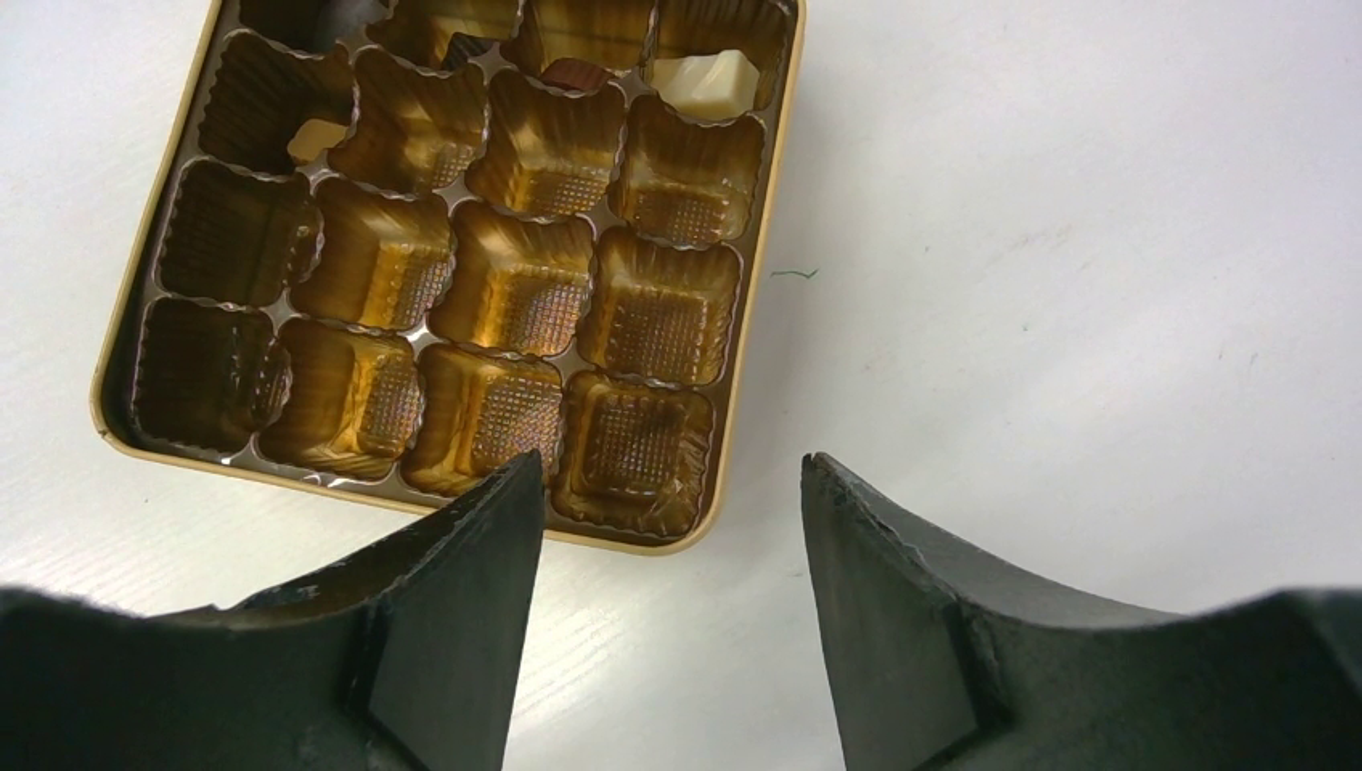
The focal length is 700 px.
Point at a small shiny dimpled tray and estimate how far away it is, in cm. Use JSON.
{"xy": [408, 135], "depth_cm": 23.7}
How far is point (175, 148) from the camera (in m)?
0.20
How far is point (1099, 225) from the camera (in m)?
0.25
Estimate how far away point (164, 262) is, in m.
0.20
